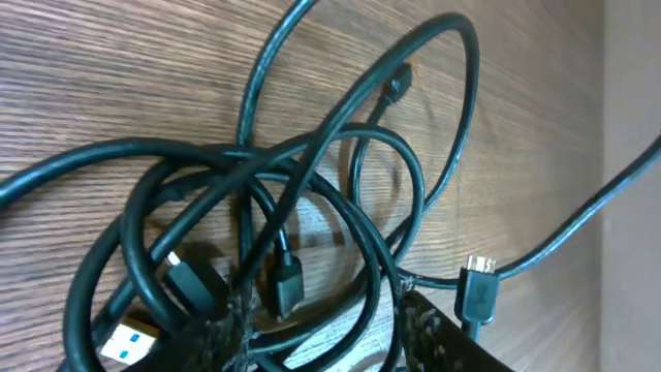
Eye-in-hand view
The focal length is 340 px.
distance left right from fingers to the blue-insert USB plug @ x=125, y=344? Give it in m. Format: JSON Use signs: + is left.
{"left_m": 0.062}

